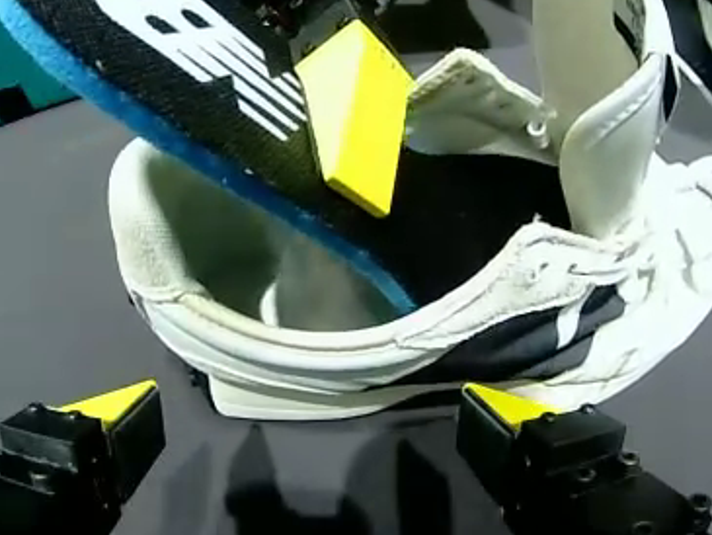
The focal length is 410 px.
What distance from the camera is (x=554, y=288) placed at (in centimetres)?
10.1

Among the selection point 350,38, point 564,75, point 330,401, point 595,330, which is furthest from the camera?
point 330,401

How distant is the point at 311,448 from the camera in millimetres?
173

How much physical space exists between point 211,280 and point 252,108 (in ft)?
0.217

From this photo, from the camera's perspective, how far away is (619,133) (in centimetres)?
6.9

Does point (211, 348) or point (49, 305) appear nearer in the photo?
point (211, 348)

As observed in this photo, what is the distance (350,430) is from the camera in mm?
177

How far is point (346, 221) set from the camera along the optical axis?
0.080 m

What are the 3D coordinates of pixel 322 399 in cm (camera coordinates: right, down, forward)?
(-1.3, 5.5, 16.5)

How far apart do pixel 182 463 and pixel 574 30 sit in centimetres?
23.0

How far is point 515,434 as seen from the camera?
0.262ft

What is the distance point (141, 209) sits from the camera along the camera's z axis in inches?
3.72

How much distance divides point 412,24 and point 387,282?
1.154ft

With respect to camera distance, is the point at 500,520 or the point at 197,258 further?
the point at 500,520

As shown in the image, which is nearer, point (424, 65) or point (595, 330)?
point (595, 330)

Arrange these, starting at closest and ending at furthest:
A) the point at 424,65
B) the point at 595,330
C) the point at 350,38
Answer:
the point at 350,38, the point at 595,330, the point at 424,65

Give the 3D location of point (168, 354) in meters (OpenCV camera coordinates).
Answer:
(-0.097, 0.047, 0.197)

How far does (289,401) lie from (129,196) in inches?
4.29

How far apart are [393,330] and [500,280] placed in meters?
0.030

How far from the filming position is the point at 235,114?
63mm

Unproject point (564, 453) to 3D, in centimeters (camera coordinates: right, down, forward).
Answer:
(4.0, 3.6, 6.6)

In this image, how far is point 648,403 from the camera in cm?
17.0

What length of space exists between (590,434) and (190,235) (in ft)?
0.364
